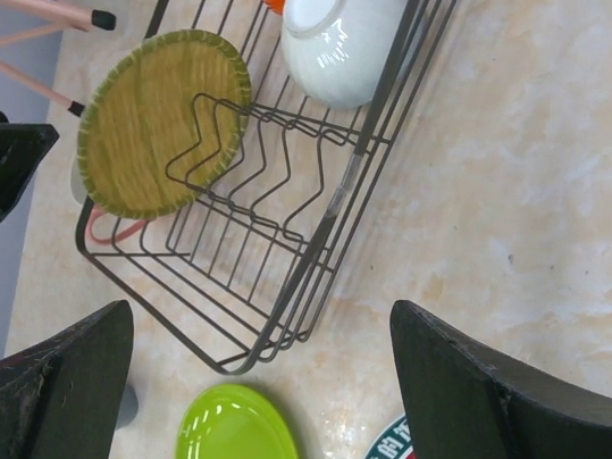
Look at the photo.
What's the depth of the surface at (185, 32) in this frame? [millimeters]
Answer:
Looks like 426 millimeters.
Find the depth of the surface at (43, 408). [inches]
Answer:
Roughly 3.3 inches from the viewpoint.
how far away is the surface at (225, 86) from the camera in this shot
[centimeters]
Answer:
Depth: 43.6 centimeters.
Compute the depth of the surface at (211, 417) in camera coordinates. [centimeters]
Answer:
Depth: 45.3 centimeters.
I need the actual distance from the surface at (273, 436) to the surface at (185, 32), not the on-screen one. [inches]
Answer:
I'd say 14.1 inches.
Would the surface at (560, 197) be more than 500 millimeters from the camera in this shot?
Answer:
no
